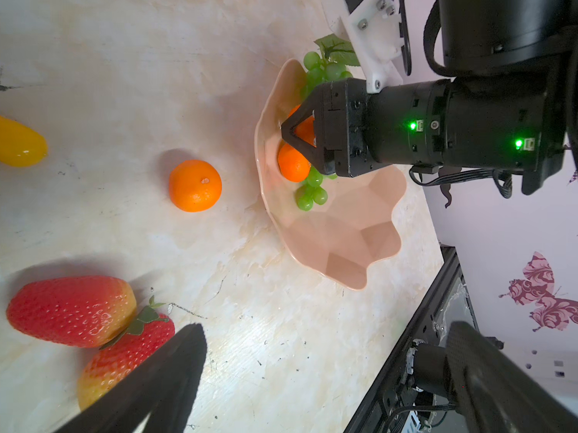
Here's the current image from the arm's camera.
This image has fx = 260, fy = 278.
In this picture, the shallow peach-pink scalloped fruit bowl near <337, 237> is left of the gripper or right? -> right
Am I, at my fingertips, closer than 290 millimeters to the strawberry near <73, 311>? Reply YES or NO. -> YES
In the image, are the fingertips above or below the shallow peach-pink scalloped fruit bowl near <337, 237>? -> below
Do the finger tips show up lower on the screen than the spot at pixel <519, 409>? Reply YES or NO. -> NO
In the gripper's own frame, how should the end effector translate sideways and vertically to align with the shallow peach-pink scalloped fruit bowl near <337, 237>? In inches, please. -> 0.7 inches right, 4.3 inches down
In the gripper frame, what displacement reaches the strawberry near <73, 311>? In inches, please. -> 5.8 inches left, 1.5 inches down, 1.7 inches forward
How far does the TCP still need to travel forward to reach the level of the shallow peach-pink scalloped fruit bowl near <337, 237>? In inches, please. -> 8.3 inches
